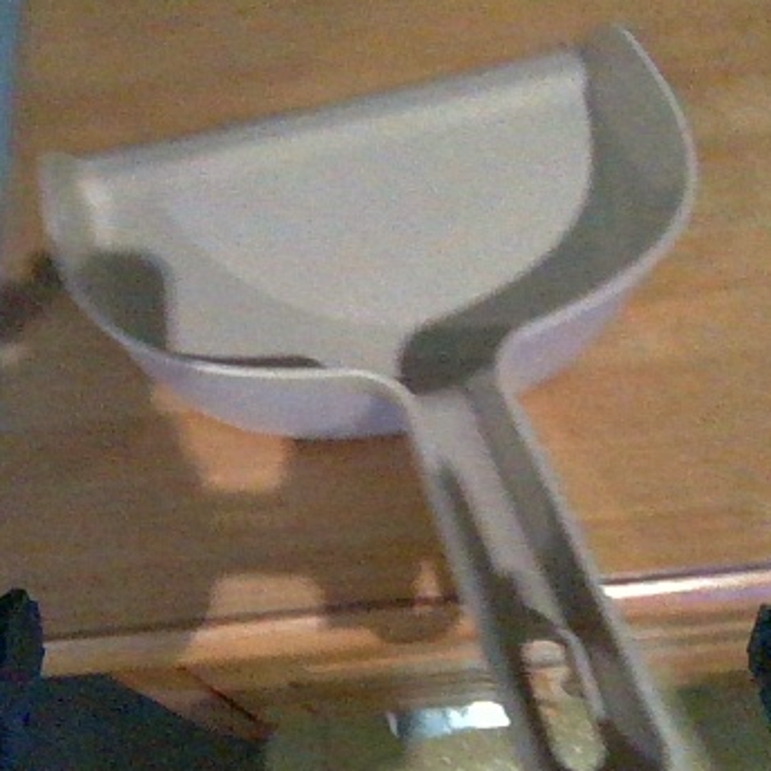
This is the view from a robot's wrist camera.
the pale glossy handle forward distance from tips along the approach axis: 116 mm
hand lateral shift for the pale glossy handle: 50 mm to the right
